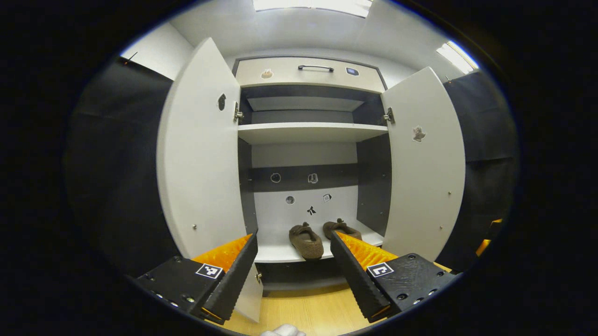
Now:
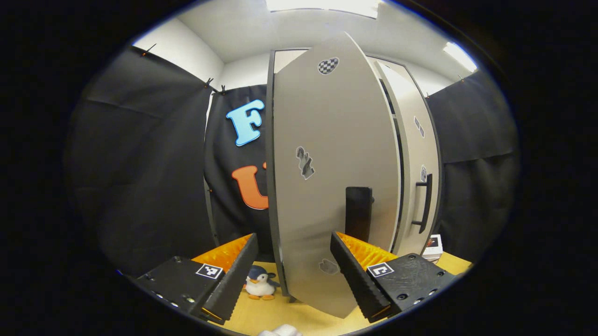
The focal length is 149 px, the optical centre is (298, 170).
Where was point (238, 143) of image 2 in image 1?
hidden
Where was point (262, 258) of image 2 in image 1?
hidden
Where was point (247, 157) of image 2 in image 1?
hidden
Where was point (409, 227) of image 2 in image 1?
hidden
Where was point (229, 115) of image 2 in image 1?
hidden
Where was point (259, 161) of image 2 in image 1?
hidden
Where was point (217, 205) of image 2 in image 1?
hidden
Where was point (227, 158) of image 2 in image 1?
hidden
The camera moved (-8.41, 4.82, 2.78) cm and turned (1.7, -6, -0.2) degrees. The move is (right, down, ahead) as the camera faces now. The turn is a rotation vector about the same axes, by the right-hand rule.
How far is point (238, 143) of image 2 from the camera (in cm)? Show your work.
Same point in image 1: hidden, so can't triangulate
Depth by eye ≈ 86.6 cm
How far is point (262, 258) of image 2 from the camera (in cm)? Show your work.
Same point in image 1: hidden, so can't triangulate
Depth by eye ≈ 84.2 cm
